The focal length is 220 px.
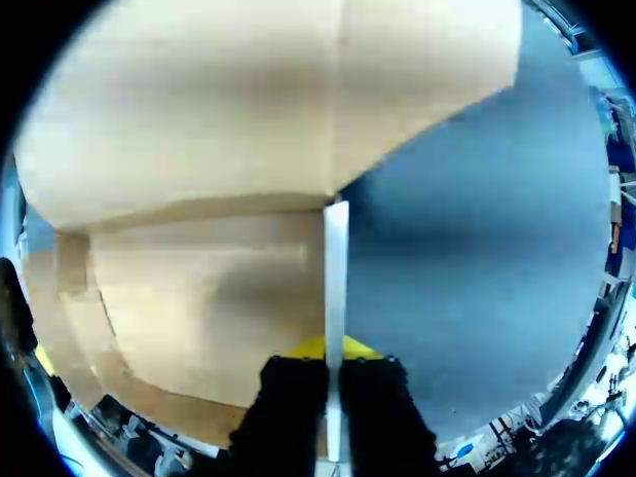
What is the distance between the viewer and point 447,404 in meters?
0.121

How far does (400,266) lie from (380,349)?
0.166ft

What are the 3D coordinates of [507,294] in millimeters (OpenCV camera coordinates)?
(130, 36, 102)

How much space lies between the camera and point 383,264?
0.101m

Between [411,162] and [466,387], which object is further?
[466,387]

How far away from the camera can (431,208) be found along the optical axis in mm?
96

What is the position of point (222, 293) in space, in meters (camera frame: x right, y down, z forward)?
(-0.060, 0.033, 0.122)

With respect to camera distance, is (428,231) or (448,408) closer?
(428,231)

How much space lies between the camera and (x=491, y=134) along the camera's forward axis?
0.087 metres

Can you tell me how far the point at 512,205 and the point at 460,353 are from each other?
4.19 inches

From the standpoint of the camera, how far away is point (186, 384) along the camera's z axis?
0.125m

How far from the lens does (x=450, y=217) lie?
3.79 inches

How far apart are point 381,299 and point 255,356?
8.8 cm

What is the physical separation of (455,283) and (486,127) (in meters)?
0.097

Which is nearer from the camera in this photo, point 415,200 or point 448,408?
point 415,200

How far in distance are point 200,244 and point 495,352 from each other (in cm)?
23.4

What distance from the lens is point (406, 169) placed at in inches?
3.68

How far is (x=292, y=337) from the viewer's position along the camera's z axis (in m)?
0.120

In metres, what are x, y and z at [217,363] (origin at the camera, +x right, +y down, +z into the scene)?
(-0.074, 0.087, 0.123)

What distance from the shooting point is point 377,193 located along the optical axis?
0.096 metres

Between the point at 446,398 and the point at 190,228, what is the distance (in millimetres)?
234
